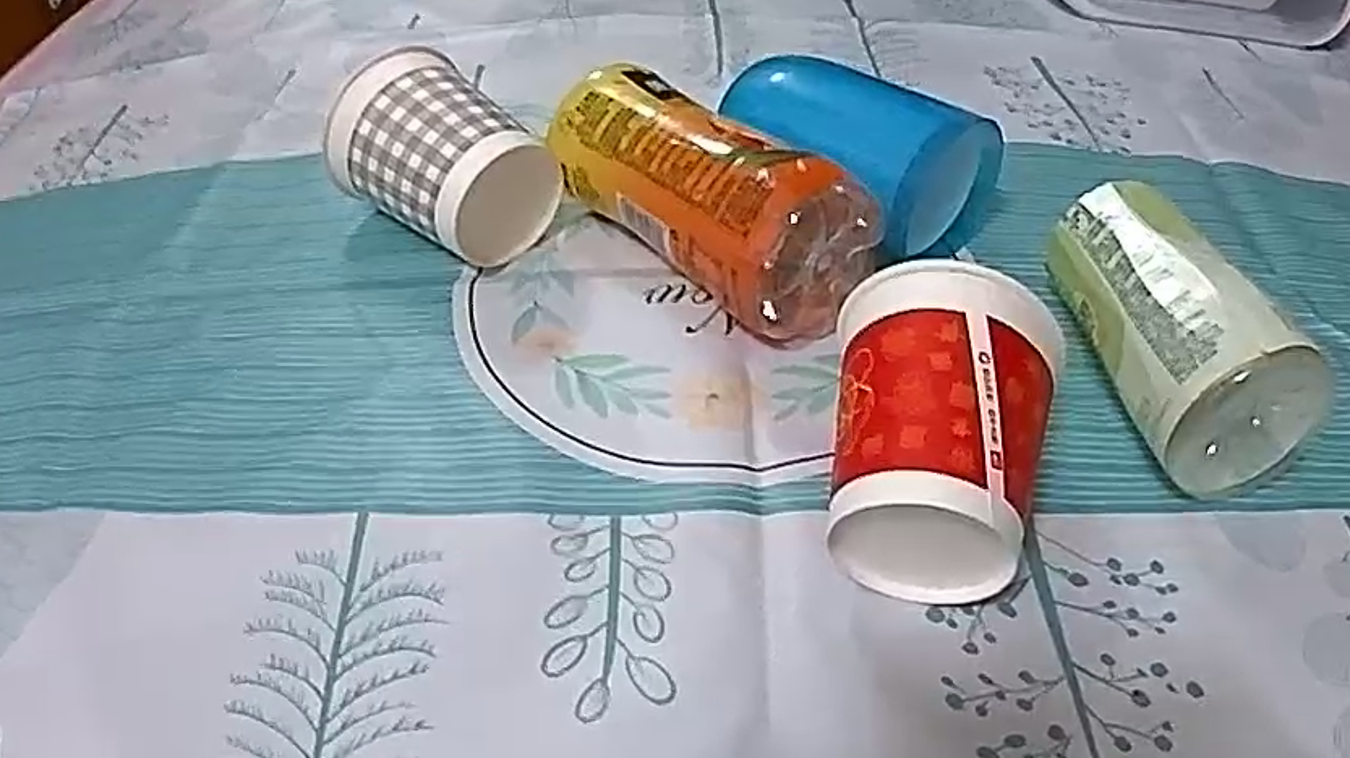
[request] Which is the more faraway one, the pale green bottle @ column 1187, row 331 or the blue plastic cup @ column 871, row 153?
[reply] The blue plastic cup.
[request] Guess the length of the red paper cup @ column 944, row 428. No need to be exact.
[reply] 10cm.
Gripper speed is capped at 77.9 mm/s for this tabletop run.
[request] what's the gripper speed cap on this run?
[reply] The gripper speed is capped at 77.9 mm/s.
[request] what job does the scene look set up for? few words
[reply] Probably picking up or sorting cups and bottles
[request] Which is nearer in depth, the red paper cup @ column 944, row 428 or the grey checked cup @ column 441, row 153?
[reply] The red paper cup.
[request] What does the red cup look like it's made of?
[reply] It looks like it's made of paper.
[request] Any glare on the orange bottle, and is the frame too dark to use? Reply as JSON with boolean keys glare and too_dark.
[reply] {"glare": true, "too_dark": false}
